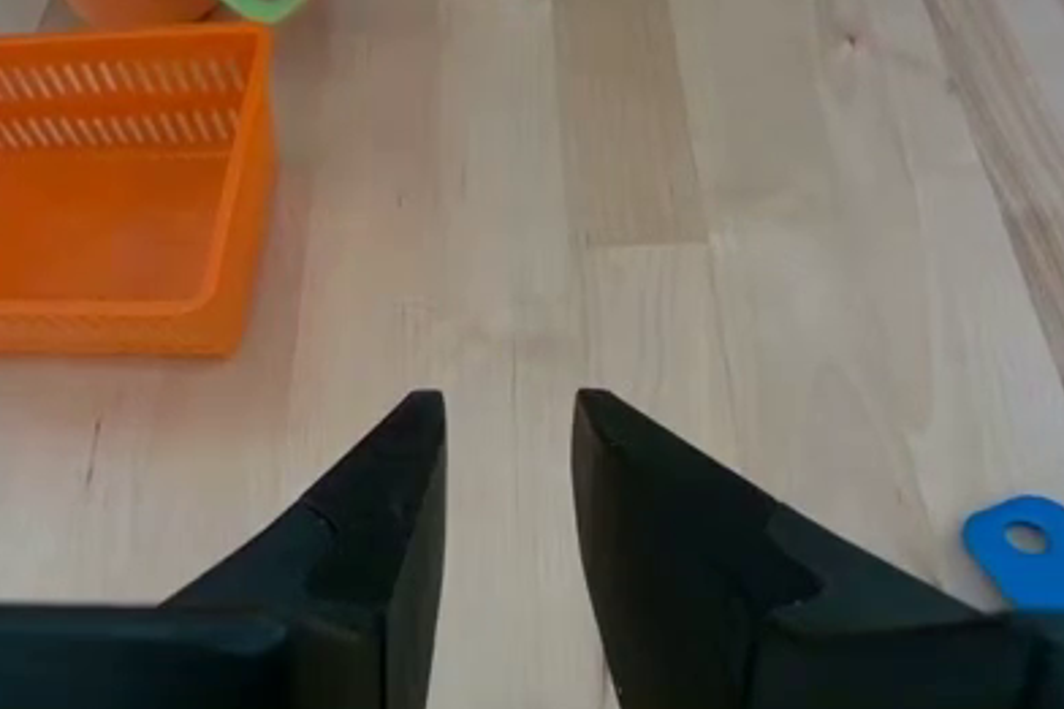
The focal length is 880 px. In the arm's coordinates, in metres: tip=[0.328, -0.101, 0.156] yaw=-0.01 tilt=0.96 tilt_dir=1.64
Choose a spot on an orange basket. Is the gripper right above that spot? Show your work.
Orange basket: pixel (39, 207)
Where the gripper would land: (527, 673)
Offset right in the image: about -0.182 m
Offset up in the image: about 0.172 m
Image right, in the arm's axes = (cos(yaw), sin(yaw)) = (cos(-0.01), sin(-0.01)) = (1.000, -0.010)
Image up, in the arm's axes = (-sin(yaw), cos(yaw)) = (0.010, 1.000)
Move = offset right * image right + offset up * image up = -0.182 * (1.000, -0.010) + 0.172 * (0.010, 1.000) = (-0.180, 0.174) m
Target = tip + move = (0.328, -0.101) + (-0.180, 0.174) = (0.148, 0.073) m
Length of the move = sqrt((-0.180)^2 + 0.174^2) = 0.250 m
Lined up (within 0.02 m)? 0.250 >= 0.02, so no
